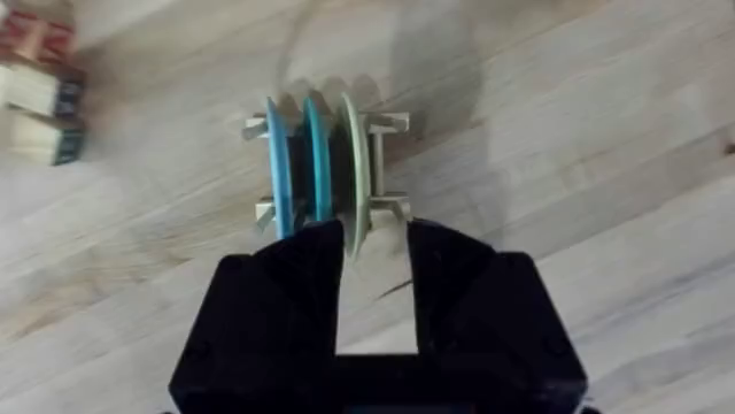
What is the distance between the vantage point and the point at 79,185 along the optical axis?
344 millimetres

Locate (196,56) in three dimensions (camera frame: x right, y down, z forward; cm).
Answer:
(-13.6, -11.2, 32.5)

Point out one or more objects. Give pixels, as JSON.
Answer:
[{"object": "cream-yellow plate", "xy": [357, 161]}, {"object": "paler blue plate", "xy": [273, 161]}, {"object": "turquoise plate", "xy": [316, 155]}]

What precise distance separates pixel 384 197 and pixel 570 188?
0.539ft

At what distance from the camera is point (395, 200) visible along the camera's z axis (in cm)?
34.8

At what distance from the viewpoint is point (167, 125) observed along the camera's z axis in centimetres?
33.6

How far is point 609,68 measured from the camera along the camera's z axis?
0.34 m

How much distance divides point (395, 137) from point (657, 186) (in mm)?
237

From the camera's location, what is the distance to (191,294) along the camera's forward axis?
371 millimetres

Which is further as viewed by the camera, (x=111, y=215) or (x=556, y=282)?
(x=556, y=282)

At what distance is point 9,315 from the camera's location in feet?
1.20

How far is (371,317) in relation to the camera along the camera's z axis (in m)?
0.39

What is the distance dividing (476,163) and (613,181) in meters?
0.12

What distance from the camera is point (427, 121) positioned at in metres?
0.35

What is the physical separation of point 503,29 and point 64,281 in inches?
16.67

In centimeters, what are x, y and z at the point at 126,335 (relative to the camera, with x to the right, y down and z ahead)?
(-22.0, 12.0, 37.5)

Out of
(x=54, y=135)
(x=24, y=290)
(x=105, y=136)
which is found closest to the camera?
(x=54, y=135)

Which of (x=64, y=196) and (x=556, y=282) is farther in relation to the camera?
(x=556, y=282)
